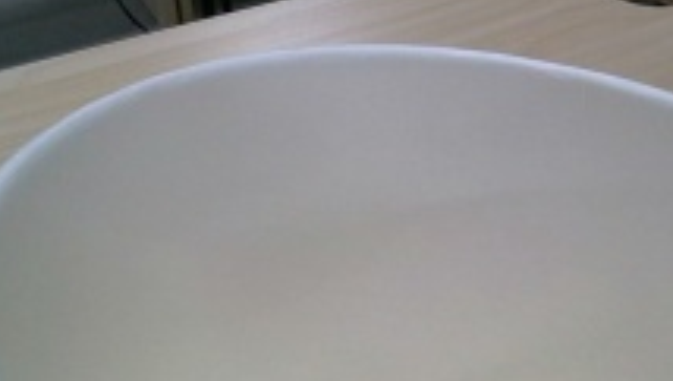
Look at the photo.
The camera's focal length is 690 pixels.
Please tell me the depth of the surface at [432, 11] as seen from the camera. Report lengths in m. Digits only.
0.370
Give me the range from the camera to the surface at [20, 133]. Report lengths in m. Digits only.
0.289
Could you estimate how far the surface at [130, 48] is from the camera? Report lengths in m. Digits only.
0.340
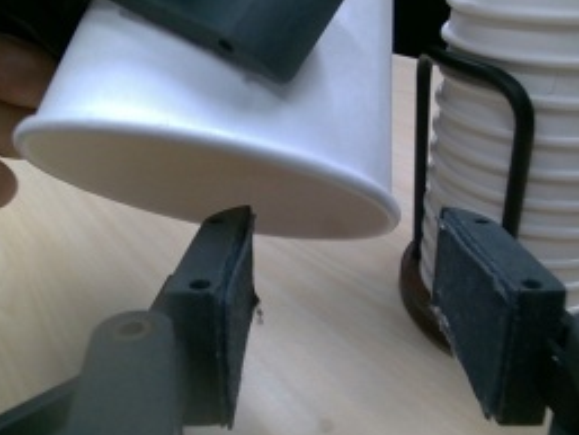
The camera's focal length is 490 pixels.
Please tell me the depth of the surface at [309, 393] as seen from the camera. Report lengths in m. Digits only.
0.211
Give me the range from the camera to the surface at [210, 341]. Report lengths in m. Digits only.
0.072
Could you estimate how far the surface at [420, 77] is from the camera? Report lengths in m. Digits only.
0.213
